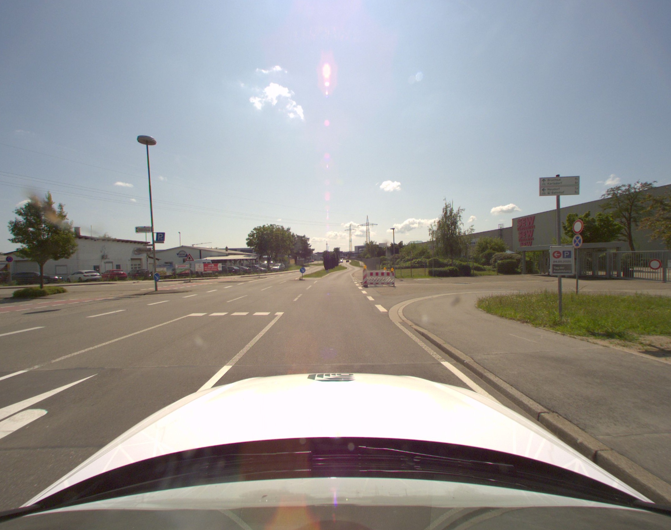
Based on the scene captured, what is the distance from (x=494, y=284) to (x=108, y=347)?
68.7 ft

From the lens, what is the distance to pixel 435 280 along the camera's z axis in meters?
24.4

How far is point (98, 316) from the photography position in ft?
30.1

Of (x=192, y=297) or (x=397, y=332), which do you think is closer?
(x=397, y=332)

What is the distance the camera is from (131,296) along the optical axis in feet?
57.1

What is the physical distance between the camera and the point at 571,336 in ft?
17.4

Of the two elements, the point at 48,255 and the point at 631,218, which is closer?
the point at 48,255

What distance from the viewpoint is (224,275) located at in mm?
40442

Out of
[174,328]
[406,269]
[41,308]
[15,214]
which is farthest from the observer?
[406,269]

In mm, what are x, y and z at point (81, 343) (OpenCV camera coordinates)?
(-5278, 1616, 5649)

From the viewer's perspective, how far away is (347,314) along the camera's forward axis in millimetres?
8907

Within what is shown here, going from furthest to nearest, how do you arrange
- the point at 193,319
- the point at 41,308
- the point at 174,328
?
the point at 41,308 → the point at 193,319 → the point at 174,328

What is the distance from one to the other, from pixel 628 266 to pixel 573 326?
2302 cm

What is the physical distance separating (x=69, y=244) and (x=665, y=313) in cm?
3049

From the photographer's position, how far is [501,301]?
8746 millimetres

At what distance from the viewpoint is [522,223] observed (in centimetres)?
7623

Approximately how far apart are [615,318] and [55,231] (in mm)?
29295

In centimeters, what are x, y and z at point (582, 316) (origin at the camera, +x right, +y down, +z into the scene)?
(543, 113, 634)

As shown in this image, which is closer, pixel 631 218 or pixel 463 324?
pixel 463 324

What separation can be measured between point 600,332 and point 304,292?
1267cm

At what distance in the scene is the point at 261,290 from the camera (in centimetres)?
1810

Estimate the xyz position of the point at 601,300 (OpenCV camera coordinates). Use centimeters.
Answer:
(856, 114, 931)

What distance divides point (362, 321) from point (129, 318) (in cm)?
732
